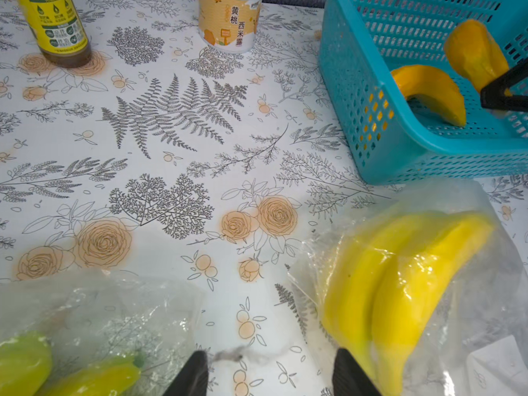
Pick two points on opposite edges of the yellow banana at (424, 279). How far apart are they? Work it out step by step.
Physical size ≈ 11.7 cm
Opposite edges: (377, 367), (460, 213)
Apparent size = √((460 - 377)² + (367 - 213)²) = 175 px
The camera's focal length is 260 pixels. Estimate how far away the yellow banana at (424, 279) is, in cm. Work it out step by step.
Distance from the camera = focal length · physical size / apparent size = 260 · 11.7 / 175 = 17.4 cm
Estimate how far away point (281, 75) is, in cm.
33.8
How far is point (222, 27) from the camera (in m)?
0.31
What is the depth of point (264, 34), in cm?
36.7
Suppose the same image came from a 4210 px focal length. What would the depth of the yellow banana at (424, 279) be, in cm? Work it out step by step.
Distance from the camera = focal length · physical size / apparent size = 4210 · 11.7 / 175 = 281.5 cm
